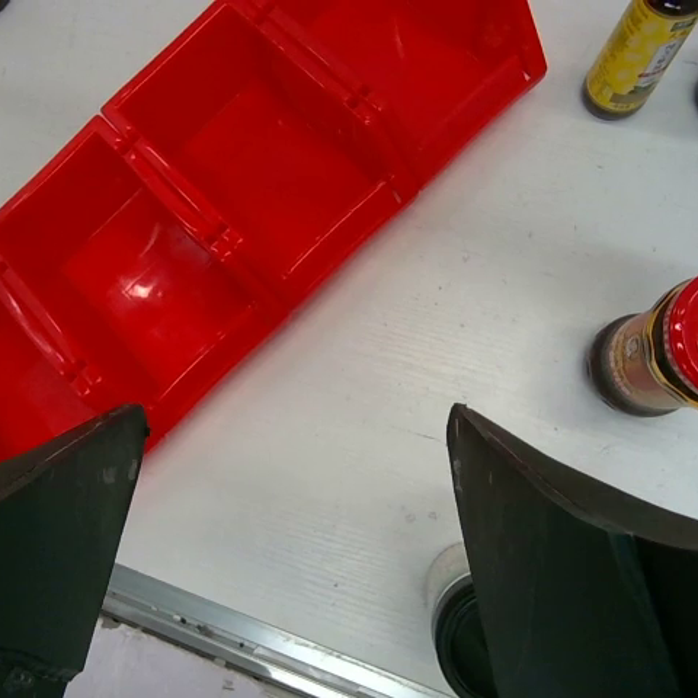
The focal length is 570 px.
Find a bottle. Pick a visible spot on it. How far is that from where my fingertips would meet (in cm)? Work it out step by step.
Where the fingertips would meet: pixel (294, 421), depth ≈ 14.9 cm
Bottle: pixel (653, 29), depth ≈ 31.7 cm
Ahead = object depth - fingertip depth = 31.7 - 14.9 = 16.8 cm
Right of the fingertips ≈ 19.5 cm
Down from the fingertips ≈ -20.1 cm
Total distance = sqrt(ahead^2 + right^2 + down^2) = sqrt(16.8^2 + 19.5^2 + (-20.1)^2) = 32.7 cm
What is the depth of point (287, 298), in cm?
38.1
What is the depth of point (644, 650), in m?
0.06
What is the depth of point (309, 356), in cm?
41.2
